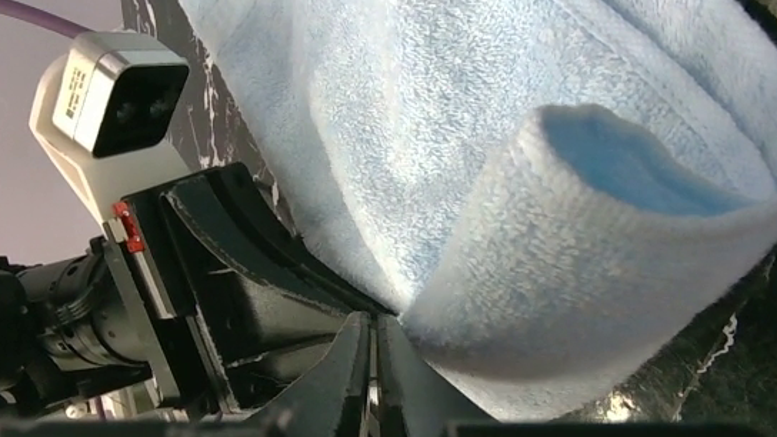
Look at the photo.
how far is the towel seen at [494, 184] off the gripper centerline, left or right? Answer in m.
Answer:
That's 0.023 metres to the right.
